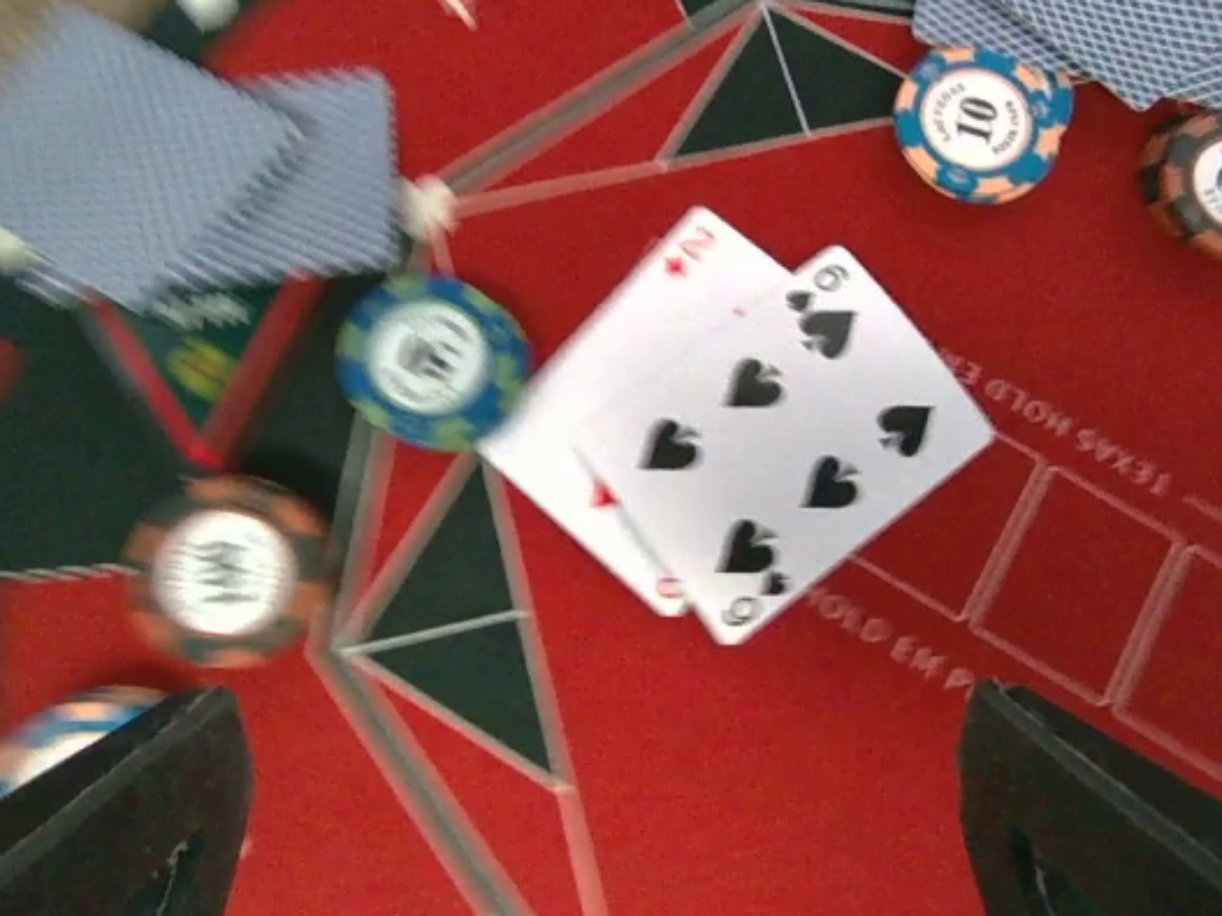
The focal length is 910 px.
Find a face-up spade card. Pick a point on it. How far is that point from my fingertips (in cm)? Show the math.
Where the fingertips would meet: pixel (604, 741), depth ≈ 9.5 cm
Face-up spade card: pixel (817, 416), depth ≈ 21.9 cm
Forward = object depth - fingertip depth = 21.9 - 9.5 = 12.4 cm
Right of the fingertips ≈ 5.4 cm
Down from the fingertips ≈ -3.4 cm
Straight-line distance = √(forward² + right² + down²) = √(12.4² + 5.4² + (-3.4)²) = 13.9 cm
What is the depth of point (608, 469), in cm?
21.5
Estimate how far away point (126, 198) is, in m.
0.221
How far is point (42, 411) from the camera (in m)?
0.218
